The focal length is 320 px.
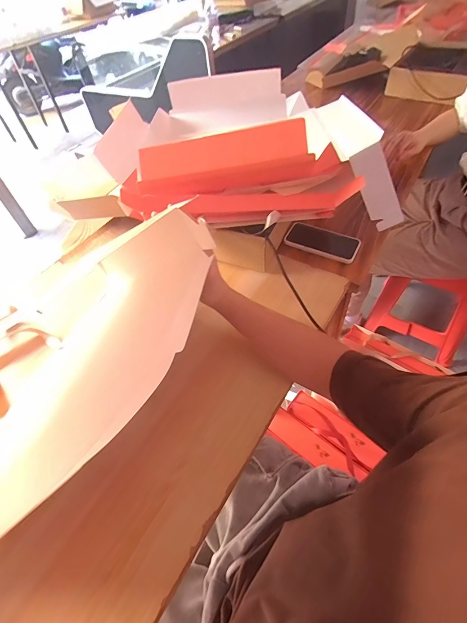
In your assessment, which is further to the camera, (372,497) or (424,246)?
(424,246)

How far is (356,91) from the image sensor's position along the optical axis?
1252 millimetres

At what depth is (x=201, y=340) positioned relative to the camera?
0.542 metres

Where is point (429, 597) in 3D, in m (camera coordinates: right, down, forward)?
(0.126, 0.184, 0.209)

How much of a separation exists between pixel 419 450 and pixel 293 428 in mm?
584

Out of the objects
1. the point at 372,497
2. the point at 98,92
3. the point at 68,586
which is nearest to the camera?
the point at 372,497

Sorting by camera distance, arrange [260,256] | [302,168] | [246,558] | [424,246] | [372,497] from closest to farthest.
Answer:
[372,497] < [246,558] < [302,168] < [260,256] < [424,246]

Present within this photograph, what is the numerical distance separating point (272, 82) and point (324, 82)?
2.012 feet

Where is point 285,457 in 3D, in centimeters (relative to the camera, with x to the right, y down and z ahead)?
(10.1, 28.1, 62.4)

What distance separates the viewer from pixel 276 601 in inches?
14.86

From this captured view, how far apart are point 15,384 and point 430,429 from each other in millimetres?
621

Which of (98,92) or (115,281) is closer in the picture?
(115,281)

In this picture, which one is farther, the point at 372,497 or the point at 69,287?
the point at 69,287

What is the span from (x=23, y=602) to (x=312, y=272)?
0.655 metres

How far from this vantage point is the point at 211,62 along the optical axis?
151.4 centimetres

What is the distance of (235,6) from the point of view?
2.149 meters

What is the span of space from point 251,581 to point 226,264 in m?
0.527

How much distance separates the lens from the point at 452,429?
27.6cm

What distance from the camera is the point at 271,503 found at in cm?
54.0

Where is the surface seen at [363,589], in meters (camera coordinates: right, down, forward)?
(0.109, 0.232, 0.271)

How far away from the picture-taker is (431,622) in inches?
7.85

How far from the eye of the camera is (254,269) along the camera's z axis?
675mm

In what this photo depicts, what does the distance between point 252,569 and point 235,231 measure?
0.552m
